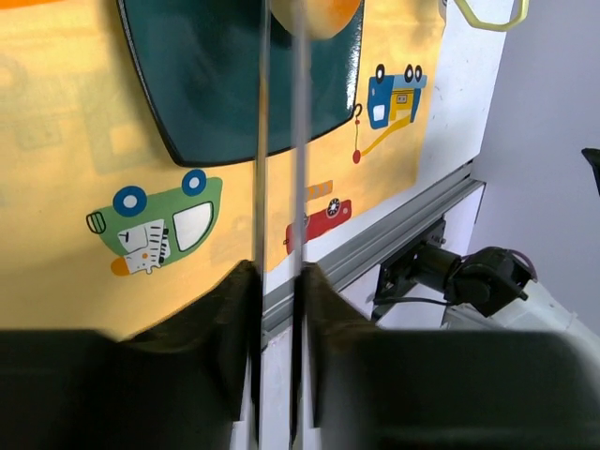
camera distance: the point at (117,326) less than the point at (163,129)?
No
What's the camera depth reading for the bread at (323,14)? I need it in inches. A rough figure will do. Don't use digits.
Eight inches
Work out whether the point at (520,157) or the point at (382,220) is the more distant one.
The point at (520,157)
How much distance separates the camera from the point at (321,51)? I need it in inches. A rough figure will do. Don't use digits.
Ten inches
